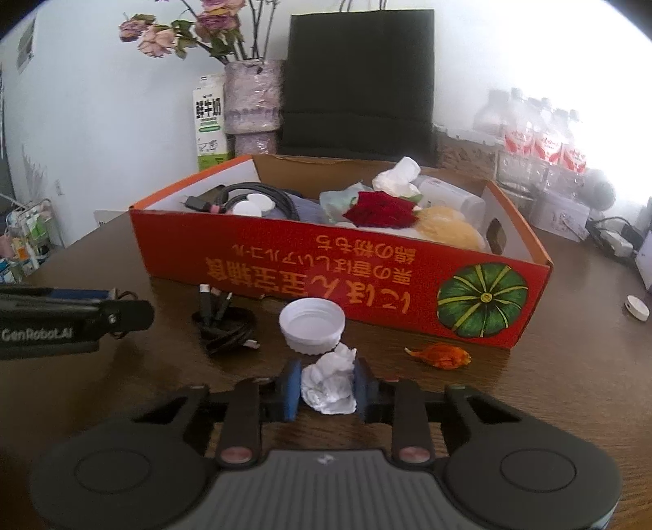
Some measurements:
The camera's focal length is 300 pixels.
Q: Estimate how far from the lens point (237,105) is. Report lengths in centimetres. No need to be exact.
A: 46 centimetres.
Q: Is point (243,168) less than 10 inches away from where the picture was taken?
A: No.
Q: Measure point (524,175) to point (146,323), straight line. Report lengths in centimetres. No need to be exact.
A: 55 centimetres.
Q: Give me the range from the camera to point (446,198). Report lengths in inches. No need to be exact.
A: 11 inches.
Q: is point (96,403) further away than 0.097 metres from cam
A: Yes.
